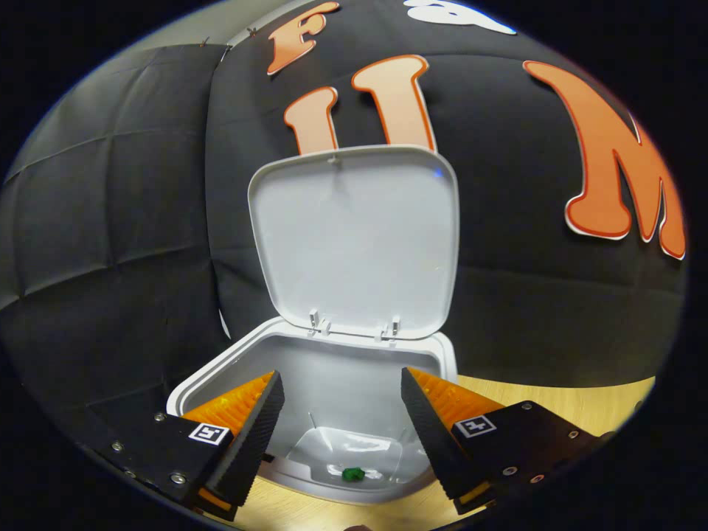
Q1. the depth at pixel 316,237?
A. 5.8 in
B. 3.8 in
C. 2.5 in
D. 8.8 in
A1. D

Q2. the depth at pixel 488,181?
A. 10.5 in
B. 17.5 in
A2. A

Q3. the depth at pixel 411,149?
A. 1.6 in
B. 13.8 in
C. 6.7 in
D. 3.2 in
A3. C

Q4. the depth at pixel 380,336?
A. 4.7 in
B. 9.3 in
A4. B

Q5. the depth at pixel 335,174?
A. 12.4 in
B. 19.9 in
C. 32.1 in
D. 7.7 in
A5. D

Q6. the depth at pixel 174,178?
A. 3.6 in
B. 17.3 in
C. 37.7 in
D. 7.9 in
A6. B

